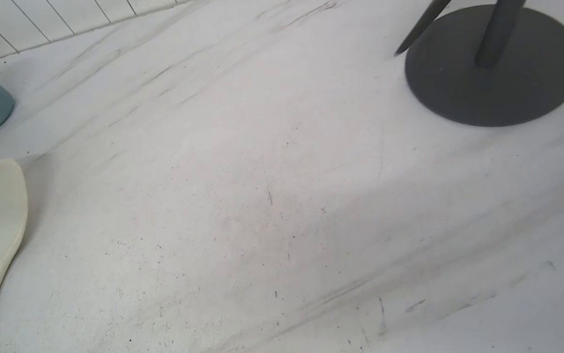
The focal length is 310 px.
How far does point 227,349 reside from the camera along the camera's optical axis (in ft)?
0.799

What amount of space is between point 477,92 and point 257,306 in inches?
10.35

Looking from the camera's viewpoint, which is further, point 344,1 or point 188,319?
point 344,1

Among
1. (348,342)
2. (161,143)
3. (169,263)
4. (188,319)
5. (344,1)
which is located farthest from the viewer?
(344,1)

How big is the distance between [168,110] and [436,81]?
0.973 feet

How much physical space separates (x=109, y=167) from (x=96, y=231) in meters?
0.078

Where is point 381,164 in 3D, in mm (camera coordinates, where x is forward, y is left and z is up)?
(293, -89, 9)

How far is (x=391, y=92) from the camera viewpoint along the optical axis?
1.079 feet

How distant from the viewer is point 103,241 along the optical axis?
0.318 metres

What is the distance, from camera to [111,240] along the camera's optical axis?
0.317 m

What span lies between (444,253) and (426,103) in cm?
13.3

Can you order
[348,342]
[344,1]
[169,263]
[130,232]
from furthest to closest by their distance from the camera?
[344,1]
[130,232]
[169,263]
[348,342]

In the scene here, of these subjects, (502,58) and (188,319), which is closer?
(188,319)

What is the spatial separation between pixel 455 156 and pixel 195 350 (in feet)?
0.889

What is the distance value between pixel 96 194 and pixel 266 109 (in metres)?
0.219

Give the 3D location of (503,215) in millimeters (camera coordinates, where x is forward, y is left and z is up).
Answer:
(252, -169, -29)

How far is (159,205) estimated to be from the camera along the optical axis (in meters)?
0.324

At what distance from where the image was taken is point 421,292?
237 mm

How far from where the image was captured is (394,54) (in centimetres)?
35.1

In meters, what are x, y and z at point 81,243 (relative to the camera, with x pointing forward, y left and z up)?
(0.323, 0.221, -0.069)

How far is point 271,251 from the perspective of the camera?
27.5 cm

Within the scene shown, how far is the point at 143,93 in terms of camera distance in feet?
1.358

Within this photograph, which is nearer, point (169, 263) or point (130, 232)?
point (169, 263)
